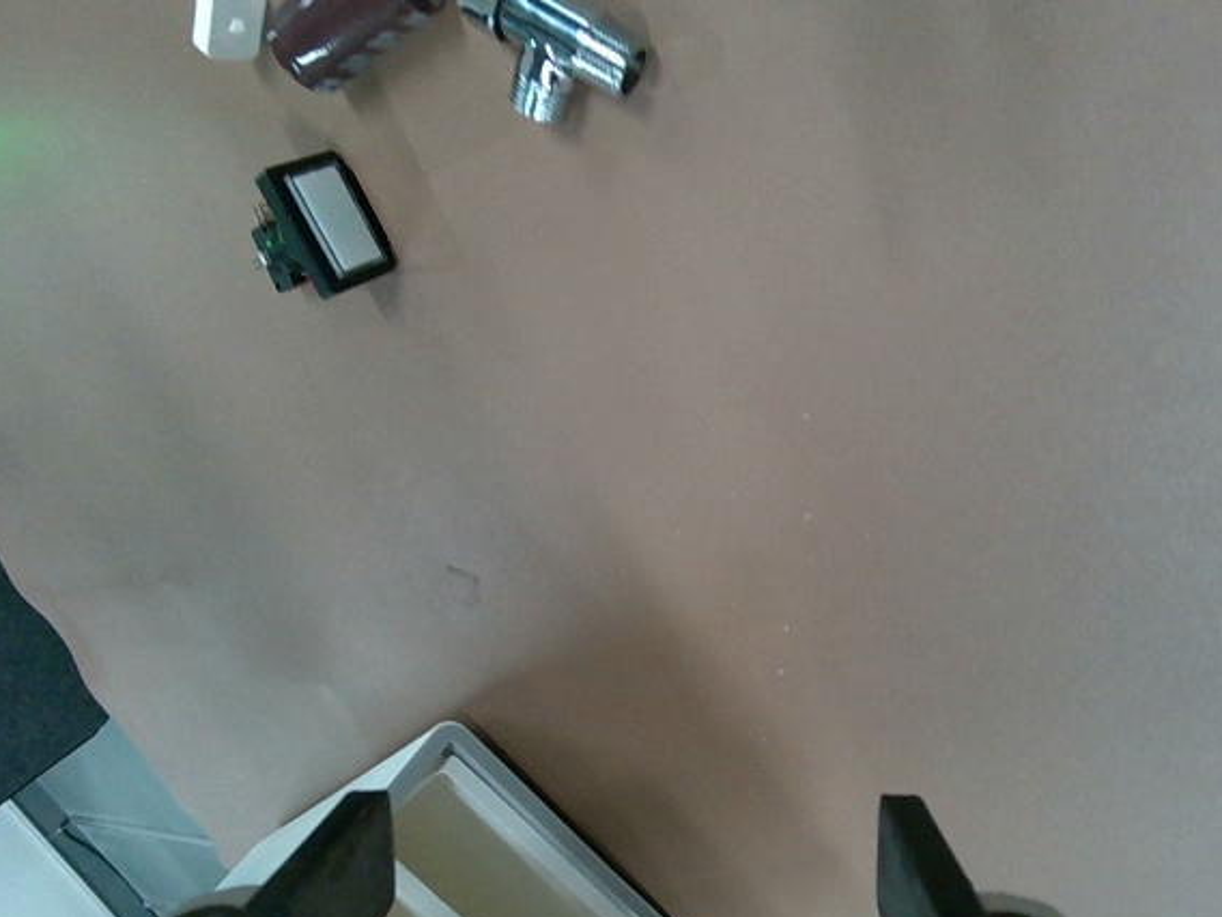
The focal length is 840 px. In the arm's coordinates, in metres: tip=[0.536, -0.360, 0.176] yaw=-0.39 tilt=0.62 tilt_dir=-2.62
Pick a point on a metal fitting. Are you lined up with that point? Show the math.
Metal fitting: at (573, 44)
Going straight down, the gripper lands at: (853, 448)
Error right in the picture ~ -0.094 m
Error up in the picture ~ 0.130 m
Picture right, in the arm's axes = (cos(yaw), sin(yaw)) = (cos(-0.39), sin(-0.39)) = (0.925, -0.380)
Picture up, in the arm's axes = (-sin(yaw), cos(yaw)) = (0.380, 0.925)
Move = error right * picture right + error up * picture up = -0.094 * (0.925, -0.380) + 0.130 * (0.380, 0.925) = (-0.038, 0.156) m
Goal = tip + move = (0.536, -0.360) + (-0.038, 0.156) = (0.498, -0.204) m
Distance to move = sqrt((-0.038)**2 + 0.156**2) = 0.161 m
Lined up (within 0.02 m)? 0.161 >= 0.02, so no
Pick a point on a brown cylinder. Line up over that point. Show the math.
Brown cylinder: at (323, 41)
Going straight down, the gripper lands at: (853, 448)
Error right in the picture ~ -0.189 m
Error up in the picture ~ 0.132 m
Picture right, in the arm's axes = (cos(yaw), sin(yaw)) = (cos(-0.39), sin(-0.39)) = (0.925, -0.380)
Picture up, in the arm's axes = (-sin(yaw), cos(yaw)) = (0.380, 0.925)
Move = error right * picture right + error up * picture up = -0.189 * (0.925, -0.380) + 0.132 * (0.380, 0.925) = (-0.125, 0.194) m
Goal = tip + move = (0.536, -0.360) + (-0.125, 0.194) = (0.411, -0.166) m
Distance to move = sqrt((-0.125)**2 + 0.194**2) = 0.231 m
Lined up already (within 0.02 m)? 0.231 >= 0.02, so no
